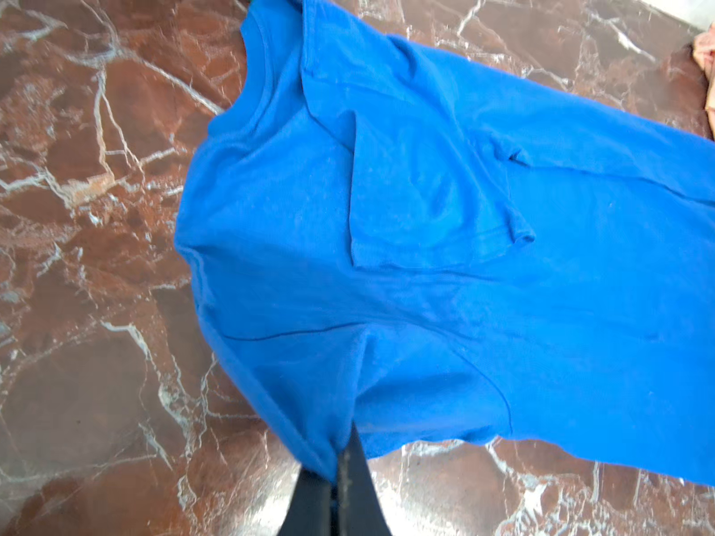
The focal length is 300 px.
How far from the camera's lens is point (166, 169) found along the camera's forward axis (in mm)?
220

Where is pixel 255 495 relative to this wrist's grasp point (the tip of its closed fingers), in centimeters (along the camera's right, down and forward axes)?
(-5.6, 8.4, 9.1)

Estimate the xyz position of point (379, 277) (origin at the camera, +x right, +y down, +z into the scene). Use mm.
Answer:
(16, 7, 234)

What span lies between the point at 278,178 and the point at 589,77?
1.377ft

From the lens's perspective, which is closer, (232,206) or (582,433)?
(232,206)

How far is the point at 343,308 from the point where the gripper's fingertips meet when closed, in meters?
0.126

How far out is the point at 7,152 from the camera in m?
0.193

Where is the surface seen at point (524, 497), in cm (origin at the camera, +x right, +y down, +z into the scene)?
(12.3, 16.0, 23.4)

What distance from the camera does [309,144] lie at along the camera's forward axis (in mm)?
246

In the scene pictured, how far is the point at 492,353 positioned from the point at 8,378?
323 mm

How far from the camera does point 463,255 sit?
259mm

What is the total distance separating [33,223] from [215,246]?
0.399 ft

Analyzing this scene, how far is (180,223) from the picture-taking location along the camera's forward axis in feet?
0.657

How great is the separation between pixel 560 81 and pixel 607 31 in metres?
0.145

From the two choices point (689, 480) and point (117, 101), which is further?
point (689, 480)

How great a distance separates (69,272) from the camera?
0.186 m

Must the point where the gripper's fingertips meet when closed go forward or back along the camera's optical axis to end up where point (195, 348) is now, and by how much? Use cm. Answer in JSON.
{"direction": "forward", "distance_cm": 10.2}

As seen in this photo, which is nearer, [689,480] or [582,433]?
[582,433]

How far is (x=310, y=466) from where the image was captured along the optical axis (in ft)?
0.237

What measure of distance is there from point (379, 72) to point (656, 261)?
0.333m

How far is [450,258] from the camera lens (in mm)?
255

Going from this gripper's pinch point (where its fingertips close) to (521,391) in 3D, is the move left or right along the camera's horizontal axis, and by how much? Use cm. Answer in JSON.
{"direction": "right", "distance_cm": 13.2}

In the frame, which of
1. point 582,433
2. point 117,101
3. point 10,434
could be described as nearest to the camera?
point 10,434

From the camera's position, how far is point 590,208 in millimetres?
328

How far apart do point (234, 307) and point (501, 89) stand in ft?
1.103

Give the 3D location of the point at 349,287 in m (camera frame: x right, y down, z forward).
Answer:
(-0.007, 0.014, 0.225)

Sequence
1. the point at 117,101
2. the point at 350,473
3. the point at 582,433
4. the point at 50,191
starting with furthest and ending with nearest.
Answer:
1. the point at 582,433
2. the point at 117,101
3. the point at 50,191
4. the point at 350,473
